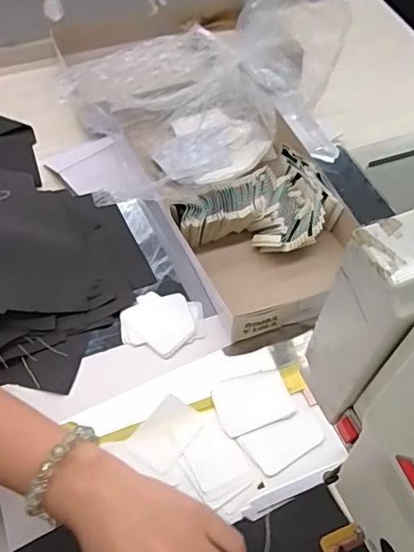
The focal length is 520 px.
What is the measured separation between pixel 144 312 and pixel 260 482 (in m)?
0.19

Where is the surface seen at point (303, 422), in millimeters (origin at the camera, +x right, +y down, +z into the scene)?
(81, 127, 424)

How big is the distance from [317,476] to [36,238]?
1.127 ft

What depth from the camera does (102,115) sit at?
563mm

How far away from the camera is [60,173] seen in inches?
24.16

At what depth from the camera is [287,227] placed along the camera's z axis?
532mm

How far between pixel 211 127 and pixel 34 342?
30.3 centimetres

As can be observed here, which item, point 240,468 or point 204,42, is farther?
point 204,42

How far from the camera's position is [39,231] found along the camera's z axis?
52.6 cm

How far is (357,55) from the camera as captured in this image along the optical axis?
0.79m

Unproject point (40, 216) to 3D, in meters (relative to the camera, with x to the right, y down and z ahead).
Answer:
(-0.171, -0.055, 0.545)

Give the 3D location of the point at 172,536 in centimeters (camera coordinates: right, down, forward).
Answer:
(-2.0, 14.9, 27.4)

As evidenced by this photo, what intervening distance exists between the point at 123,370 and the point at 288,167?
0.28 meters

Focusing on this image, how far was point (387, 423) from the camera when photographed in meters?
0.22

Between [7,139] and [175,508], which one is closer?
[175,508]

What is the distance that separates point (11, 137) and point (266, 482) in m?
0.51

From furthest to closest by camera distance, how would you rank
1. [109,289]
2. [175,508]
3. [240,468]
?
[109,289] → [240,468] → [175,508]

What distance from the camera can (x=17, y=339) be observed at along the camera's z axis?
1.479 feet

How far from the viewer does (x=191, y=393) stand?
1.426 ft

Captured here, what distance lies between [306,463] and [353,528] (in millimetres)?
64

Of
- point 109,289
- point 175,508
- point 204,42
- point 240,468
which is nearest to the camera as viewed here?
point 175,508

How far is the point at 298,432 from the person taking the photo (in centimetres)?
41.8

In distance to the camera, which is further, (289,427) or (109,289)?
(109,289)
